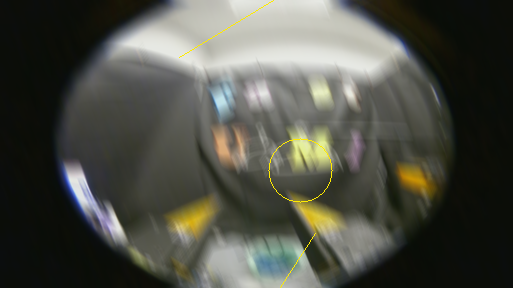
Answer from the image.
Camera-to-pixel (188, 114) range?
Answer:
The camera is 96.0 cm from pixel (188, 114).
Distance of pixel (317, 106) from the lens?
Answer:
89.1 cm, roughly.
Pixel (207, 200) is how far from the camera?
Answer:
Around 104.8 cm.
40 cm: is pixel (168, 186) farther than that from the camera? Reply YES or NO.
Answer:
YES
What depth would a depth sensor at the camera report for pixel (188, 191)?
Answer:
Looks like 89.5 cm.
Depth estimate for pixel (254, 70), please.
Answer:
Somewhere near 102.6 cm.
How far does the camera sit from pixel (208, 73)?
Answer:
Approximately 109.2 cm.
